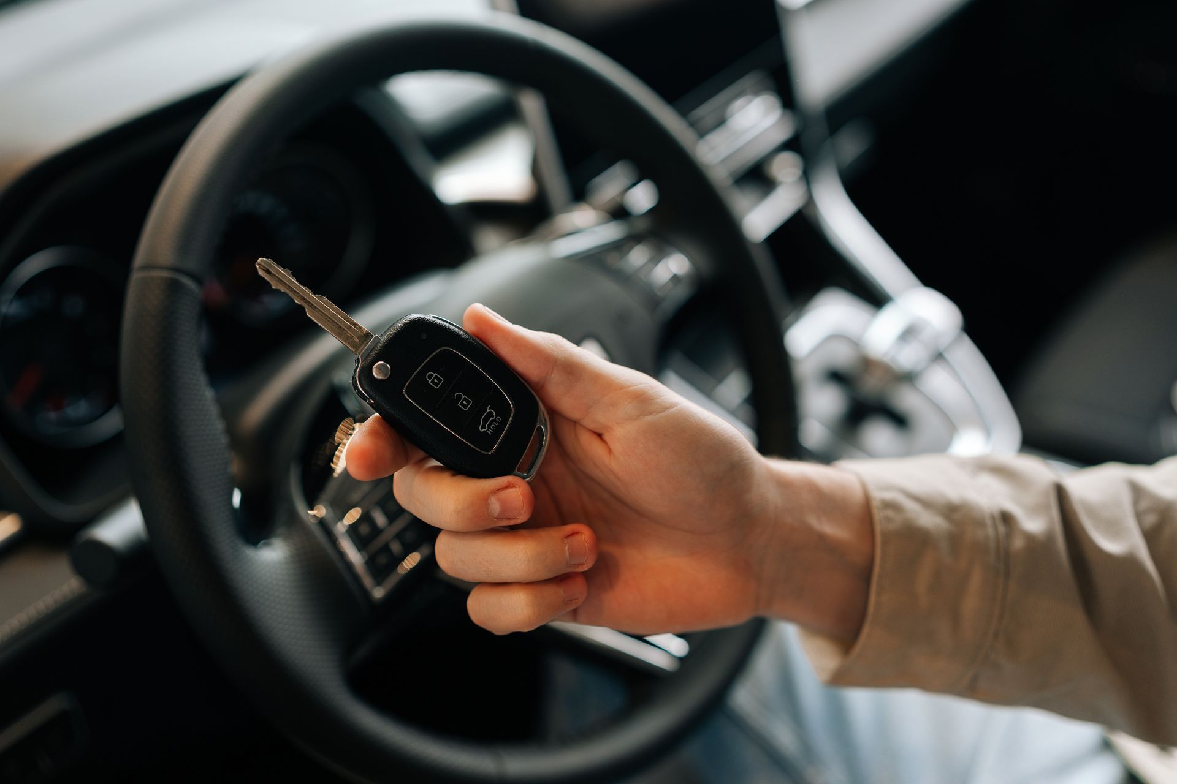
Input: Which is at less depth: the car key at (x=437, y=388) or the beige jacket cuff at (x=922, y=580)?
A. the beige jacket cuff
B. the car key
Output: B.
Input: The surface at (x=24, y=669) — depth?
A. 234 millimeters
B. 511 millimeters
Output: B.
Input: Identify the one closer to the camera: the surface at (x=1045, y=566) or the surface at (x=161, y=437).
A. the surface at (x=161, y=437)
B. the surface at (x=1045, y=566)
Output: A.
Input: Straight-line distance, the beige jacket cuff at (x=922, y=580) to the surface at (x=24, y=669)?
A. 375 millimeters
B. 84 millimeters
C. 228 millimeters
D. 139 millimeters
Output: A.
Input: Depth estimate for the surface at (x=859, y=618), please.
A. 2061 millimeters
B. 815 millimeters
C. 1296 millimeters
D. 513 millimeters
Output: D.
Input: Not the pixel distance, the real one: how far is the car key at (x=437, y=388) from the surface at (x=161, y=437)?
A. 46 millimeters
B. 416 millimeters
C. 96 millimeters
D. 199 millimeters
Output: C.
